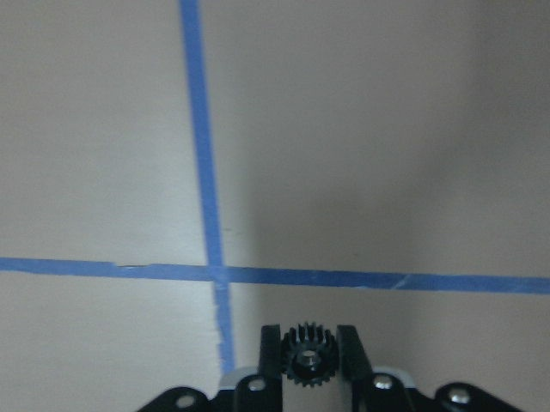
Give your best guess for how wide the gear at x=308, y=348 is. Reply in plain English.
I'd estimate 2 cm.
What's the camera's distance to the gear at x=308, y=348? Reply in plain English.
I'd estimate 14 cm.
